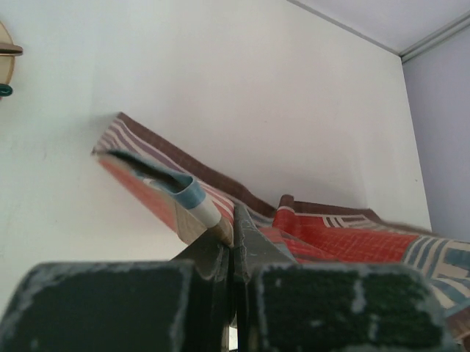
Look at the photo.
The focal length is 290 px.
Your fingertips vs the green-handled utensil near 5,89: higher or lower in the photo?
lower
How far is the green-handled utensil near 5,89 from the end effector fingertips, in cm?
33.1
